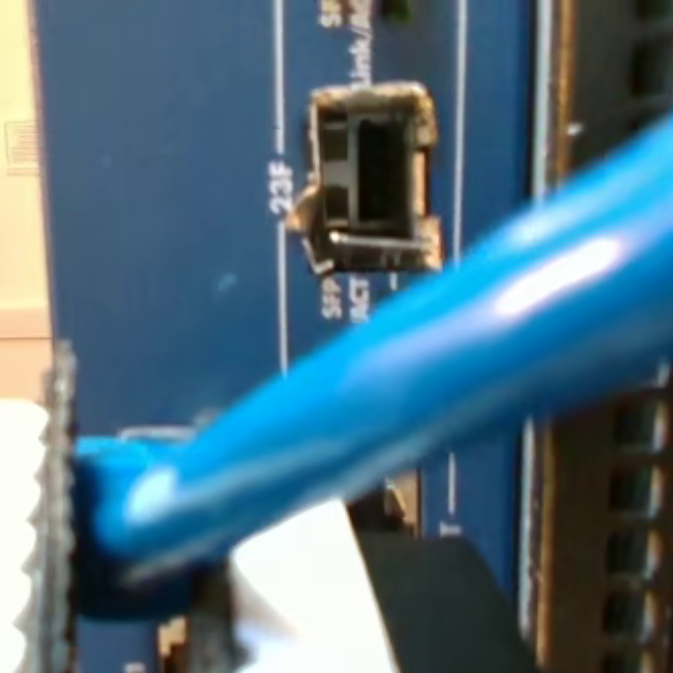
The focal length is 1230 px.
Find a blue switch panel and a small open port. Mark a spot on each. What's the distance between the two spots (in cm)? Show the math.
Blue switch panel: pixel (172, 201), depth ≈ 11.3 cm
Small open port: pixel (372, 170), depth ≈ 11.0 cm
Offset across the image ≈ 1.8 cm
Depth offset = 11.3 − 11.0 = 0.3 cm
Distance = √(offset across the image² + depth offset²) = √(1.8² + 0.3²) = 1.8 cm
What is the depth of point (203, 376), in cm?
11.8
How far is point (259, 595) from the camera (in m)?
0.086
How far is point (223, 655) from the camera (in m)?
0.081
